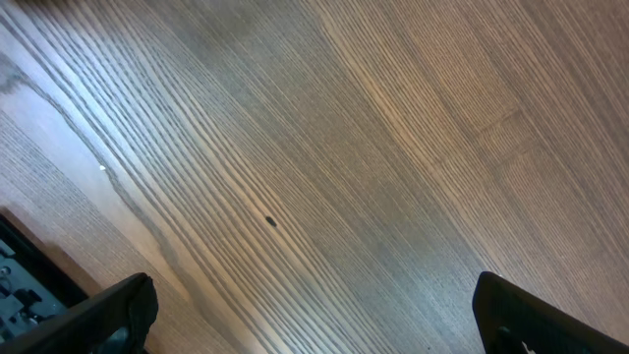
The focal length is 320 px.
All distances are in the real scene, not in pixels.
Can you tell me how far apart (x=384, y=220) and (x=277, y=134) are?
5.08 inches

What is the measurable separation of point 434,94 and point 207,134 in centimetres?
20.4

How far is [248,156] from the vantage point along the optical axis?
0.293 m

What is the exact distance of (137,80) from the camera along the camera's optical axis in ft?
0.917

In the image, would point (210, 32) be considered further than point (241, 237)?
No

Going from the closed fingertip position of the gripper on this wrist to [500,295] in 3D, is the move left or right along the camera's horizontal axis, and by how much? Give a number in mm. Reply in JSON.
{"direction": "right", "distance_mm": 49}

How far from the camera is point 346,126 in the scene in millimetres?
283

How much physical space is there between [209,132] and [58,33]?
0.152 meters

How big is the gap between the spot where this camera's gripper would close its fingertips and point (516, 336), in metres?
0.054

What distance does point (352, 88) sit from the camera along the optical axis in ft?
0.904

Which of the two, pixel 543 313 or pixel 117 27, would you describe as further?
pixel 117 27

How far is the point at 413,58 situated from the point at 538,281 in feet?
0.825

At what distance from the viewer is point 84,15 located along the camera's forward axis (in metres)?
0.268

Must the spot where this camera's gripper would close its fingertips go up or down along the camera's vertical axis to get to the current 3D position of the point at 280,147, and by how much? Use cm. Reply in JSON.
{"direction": "up", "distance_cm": 6.1}

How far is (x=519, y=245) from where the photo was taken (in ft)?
1.003

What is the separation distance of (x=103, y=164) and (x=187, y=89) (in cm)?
11.1

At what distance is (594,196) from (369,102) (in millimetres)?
227

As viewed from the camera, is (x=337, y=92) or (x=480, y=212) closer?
(x=337, y=92)

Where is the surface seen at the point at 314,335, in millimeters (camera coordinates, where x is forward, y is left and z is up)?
(338, 1, -168)

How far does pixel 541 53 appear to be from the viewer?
26.4 cm

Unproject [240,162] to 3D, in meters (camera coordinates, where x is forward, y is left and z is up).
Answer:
(0.295, 0.069, 0.014)

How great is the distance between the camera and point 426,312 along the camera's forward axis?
32.7 centimetres

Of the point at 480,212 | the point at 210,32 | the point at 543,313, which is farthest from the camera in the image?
the point at 480,212

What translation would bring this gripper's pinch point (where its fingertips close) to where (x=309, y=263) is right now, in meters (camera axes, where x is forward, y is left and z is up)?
(0.222, 0.005, -0.051)

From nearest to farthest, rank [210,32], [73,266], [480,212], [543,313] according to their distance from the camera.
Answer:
[543,313], [210,32], [480,212], [73,266]

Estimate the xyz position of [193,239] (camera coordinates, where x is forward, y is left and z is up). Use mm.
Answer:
(316, 121, -61)

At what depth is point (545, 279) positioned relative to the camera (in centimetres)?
31.4
